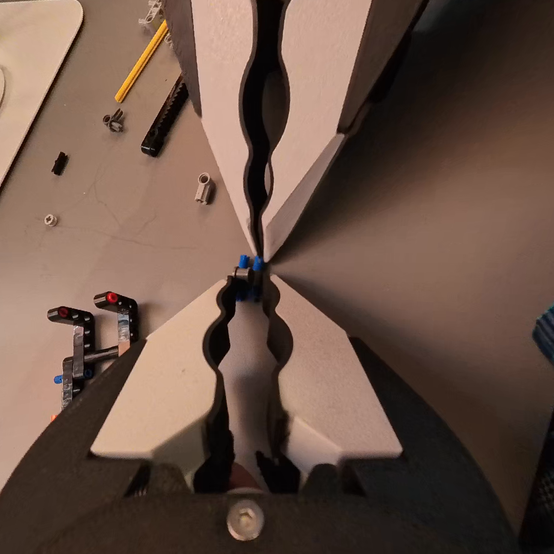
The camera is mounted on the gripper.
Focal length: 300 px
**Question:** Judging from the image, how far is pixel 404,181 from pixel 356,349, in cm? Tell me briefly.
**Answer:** The distance separating pixel 404,181 and pixel 356,349 is roughly 10.0 cm.

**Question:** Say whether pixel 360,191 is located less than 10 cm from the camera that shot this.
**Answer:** No.

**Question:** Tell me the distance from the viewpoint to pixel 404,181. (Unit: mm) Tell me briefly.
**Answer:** From the viewpoint of this photo, pixel 404,181 is 157 mm away.

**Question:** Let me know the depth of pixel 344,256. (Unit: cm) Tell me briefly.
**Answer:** From the viewpoint of this photo, pixel 344,256 is 15.1 cm away.

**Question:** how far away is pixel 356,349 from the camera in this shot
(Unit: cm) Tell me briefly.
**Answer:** The range from the camera to pixel 356,349 is 9.1 cm.

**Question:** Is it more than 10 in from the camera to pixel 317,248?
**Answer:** No.

